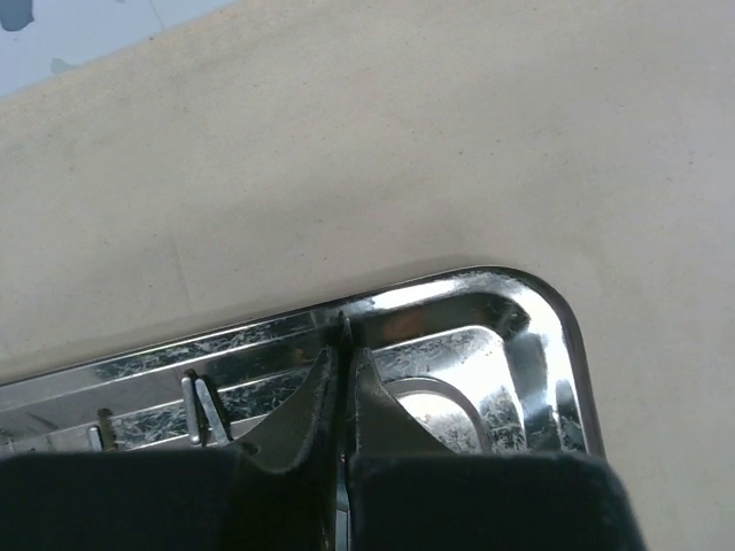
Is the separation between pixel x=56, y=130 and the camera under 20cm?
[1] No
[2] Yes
[2] Yes
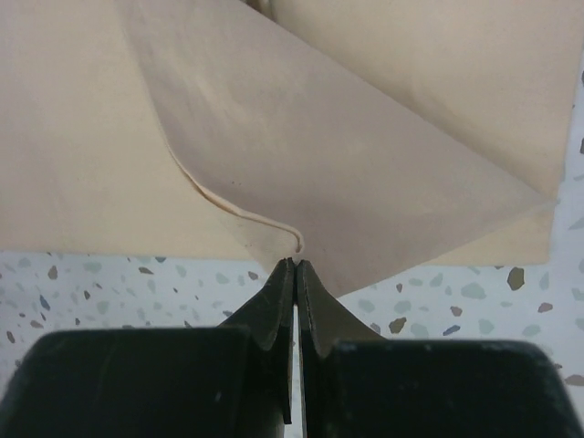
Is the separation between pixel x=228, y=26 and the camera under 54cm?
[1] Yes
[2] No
[1] Yes
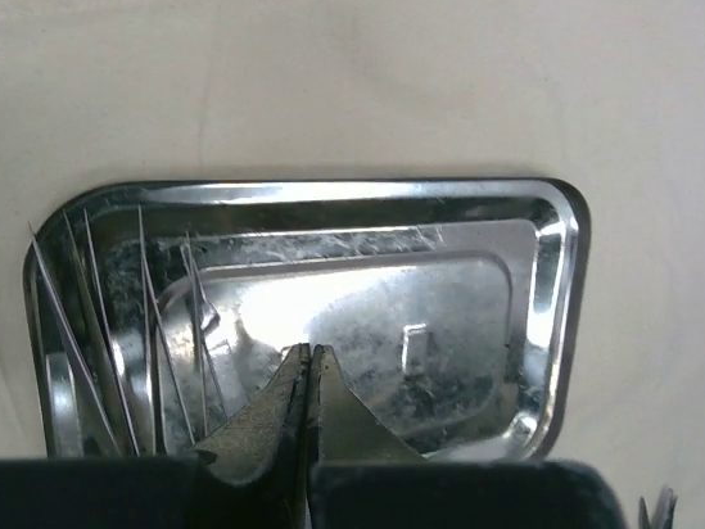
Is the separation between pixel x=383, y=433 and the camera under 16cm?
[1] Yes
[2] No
[1] Yes
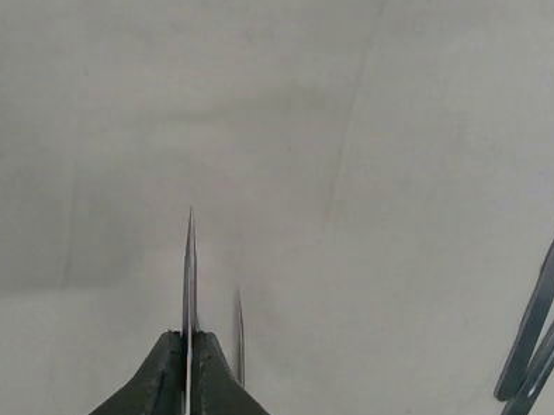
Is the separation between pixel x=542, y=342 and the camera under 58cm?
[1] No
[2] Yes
[2] Yes
